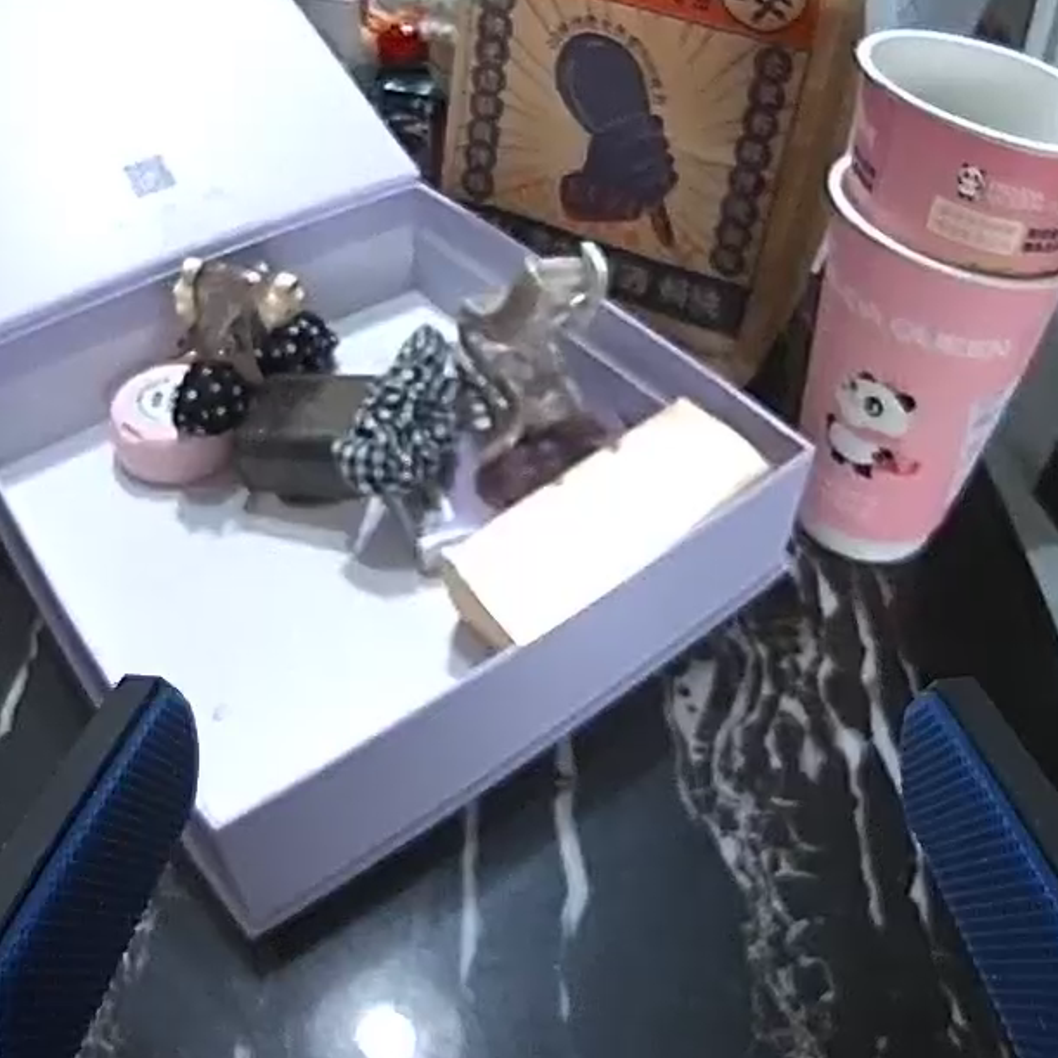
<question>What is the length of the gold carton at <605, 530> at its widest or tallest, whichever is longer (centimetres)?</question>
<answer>10.6 centimetres</answer>
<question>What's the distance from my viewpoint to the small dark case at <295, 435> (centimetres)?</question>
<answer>36.3 centimetres</answer>
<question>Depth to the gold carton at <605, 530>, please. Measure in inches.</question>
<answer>12.6 inches</answer>
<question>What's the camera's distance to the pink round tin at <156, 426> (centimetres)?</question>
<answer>37.4 centimetres</answer>
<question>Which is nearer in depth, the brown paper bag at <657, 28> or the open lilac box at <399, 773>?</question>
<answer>the open lilac box</answer>
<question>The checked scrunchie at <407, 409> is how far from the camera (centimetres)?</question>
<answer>35.3 centimetres</answer>
